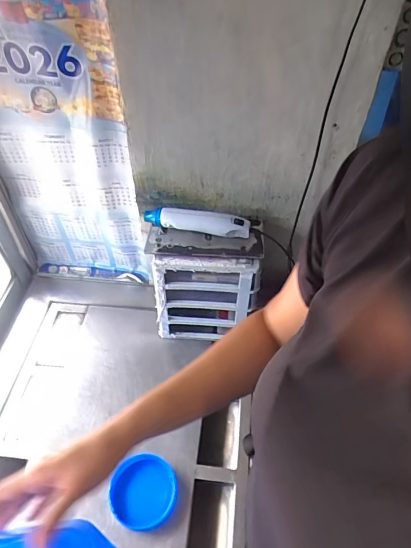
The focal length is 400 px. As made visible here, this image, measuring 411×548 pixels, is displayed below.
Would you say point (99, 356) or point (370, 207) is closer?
point (370, 207)

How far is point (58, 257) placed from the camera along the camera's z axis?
1.09 metres

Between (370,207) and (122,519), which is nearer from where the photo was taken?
(370,207)

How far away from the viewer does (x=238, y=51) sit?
0.60 metres

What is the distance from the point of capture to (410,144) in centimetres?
23.9

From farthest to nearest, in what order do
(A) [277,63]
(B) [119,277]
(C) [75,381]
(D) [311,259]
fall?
(B) [119,277] > (C) [75,381] > (A) [277,63] > (D) [311,259]

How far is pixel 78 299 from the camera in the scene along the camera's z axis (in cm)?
104.1

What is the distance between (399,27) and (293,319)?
514 mm

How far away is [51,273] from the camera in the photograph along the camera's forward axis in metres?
1.10

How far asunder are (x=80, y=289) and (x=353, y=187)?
2.973ft

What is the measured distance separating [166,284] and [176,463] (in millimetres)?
348

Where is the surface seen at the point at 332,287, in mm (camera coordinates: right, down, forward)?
(88, 9, 276)

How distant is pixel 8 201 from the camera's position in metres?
0.95

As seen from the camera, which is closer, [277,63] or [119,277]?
[277,63]

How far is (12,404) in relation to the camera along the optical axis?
33.72 inches

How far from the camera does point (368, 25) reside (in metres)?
0.58

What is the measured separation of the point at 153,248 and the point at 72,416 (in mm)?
392

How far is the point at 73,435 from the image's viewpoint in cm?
81.0

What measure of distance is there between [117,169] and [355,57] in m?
0.50

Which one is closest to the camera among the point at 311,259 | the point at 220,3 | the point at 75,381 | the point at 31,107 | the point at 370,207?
the point at 370,207

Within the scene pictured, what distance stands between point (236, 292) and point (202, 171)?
0.26 m

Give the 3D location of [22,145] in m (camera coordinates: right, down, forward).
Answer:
(-0.383, -0.270, 0.829)

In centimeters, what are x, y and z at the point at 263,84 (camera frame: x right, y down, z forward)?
(10.0, -32.6, 68.2)
